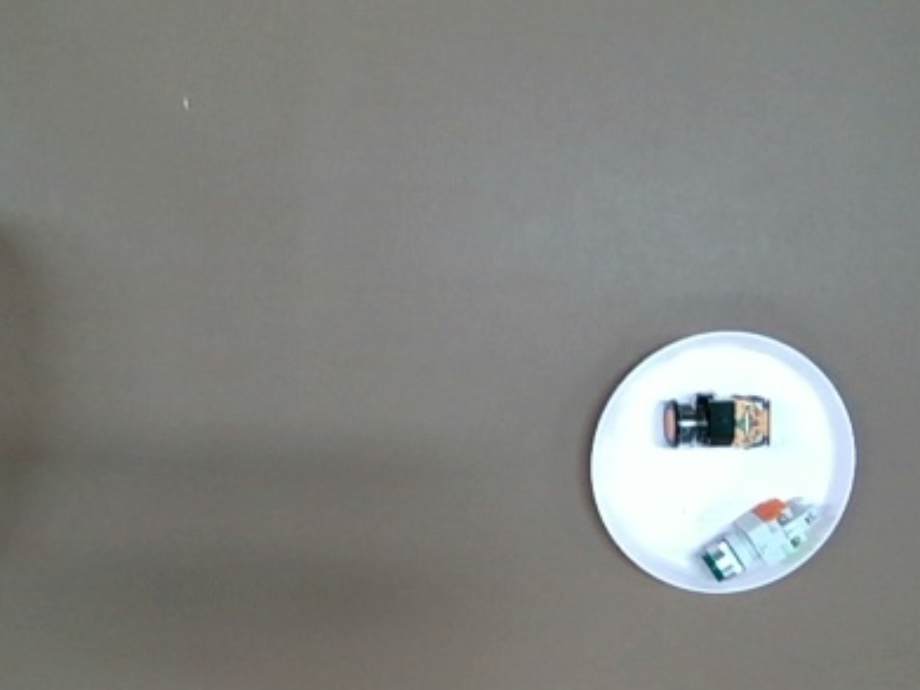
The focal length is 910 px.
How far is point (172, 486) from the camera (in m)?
0.660
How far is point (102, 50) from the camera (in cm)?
61.6
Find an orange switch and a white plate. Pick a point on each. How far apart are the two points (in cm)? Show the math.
Orange switch: at (714, 420), depth: about 62.3 cm
White plate: at (627, 516), depth: about 65.1 cm
Difference across the image: about 8.7 cm
Depth difference = 65.1 - 62.3 = 2.8 cm
Distance = sqrt(difference across the image^2 + depth difference^2) = sqrt(8.7^2 + 2.8^2) = 9.1 cm
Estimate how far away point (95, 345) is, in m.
0.645
